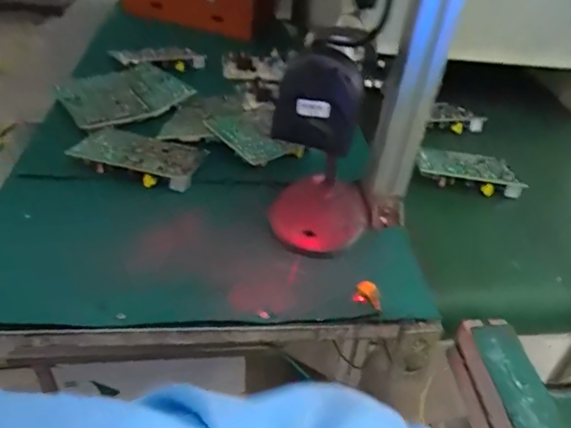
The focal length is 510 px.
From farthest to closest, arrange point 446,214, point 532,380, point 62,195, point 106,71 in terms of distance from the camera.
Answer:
point 106,71
point 446,214
point 62,195
point 532,380

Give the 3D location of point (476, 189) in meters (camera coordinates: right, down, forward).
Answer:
(0.249, -0.031, 0.654)

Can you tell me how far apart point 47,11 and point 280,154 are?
6.597 feet

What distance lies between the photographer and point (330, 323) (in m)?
0.48

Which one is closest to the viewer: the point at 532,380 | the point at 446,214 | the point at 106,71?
the point at 532,380

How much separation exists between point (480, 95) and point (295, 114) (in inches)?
20.97

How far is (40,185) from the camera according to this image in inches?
23.62

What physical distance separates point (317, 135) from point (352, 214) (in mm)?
168

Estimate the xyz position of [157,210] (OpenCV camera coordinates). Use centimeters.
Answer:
(-15.0, -0.5, 61.4)

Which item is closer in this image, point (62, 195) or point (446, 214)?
point (62, 195)

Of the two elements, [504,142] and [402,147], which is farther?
[504,142]

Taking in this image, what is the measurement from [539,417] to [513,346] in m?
0.06

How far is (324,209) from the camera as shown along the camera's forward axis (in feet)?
1.92

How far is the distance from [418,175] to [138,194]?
0.36m

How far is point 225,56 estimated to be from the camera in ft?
2.98

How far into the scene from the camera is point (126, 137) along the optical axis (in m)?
0.67

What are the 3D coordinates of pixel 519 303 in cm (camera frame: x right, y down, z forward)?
(25.4, 9.7, 54.0)

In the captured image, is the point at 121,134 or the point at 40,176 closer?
the point at 40,176

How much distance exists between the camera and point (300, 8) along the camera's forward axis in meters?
1.22

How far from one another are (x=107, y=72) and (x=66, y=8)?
4.361 feet

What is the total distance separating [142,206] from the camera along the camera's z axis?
61.3cm

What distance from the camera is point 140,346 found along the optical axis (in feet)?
1.52

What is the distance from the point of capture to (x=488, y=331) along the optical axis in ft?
1.44
